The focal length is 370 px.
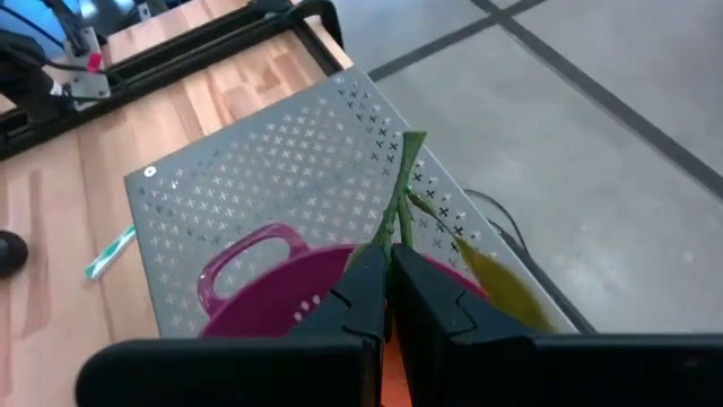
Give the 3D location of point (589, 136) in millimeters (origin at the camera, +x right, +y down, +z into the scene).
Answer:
(860, -244, 1373)

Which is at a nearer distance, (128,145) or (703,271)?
(128,145)

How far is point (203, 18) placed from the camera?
0.615 meters

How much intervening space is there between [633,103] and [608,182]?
40.5 centimetres

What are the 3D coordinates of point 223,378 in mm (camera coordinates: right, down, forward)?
(-13, 17, 35)

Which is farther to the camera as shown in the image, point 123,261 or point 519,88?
point 519,88

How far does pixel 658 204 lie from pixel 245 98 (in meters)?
1.357

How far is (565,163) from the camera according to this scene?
1.328 meters

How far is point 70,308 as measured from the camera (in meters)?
0.392

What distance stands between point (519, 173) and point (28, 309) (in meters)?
1.336

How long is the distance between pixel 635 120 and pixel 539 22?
0.651 meters

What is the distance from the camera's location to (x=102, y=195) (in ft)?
1.513

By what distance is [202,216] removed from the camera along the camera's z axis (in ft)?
0.875

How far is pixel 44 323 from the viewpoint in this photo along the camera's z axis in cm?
38.7

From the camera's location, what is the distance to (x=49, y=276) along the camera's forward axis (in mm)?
415

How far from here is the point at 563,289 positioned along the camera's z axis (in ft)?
3.669

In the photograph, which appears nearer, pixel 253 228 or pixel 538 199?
pixel 253 228
